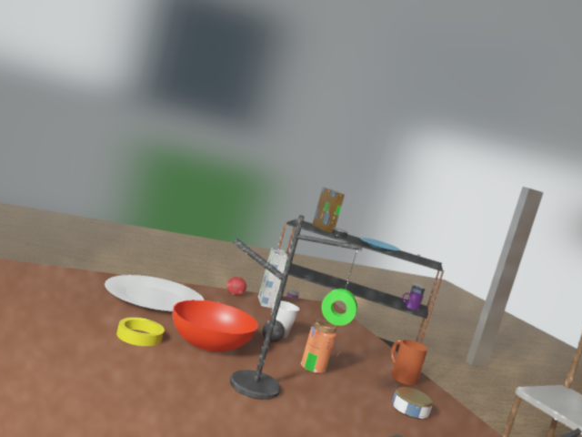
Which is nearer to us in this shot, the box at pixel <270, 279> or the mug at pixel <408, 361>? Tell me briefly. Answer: Closer: the mug
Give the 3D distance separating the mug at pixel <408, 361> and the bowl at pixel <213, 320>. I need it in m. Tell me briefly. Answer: Around 0.49 meters.
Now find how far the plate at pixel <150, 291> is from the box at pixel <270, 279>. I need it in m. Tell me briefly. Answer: Straight line: 0.35 meters.
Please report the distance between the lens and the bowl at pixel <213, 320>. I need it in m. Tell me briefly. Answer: 1.41 meters or so.
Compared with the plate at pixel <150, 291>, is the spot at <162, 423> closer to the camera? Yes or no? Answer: yes
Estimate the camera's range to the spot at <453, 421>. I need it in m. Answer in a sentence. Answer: It's 1.26 meters away.
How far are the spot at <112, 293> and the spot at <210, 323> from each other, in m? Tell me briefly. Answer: Best guess: 0.26 meters.
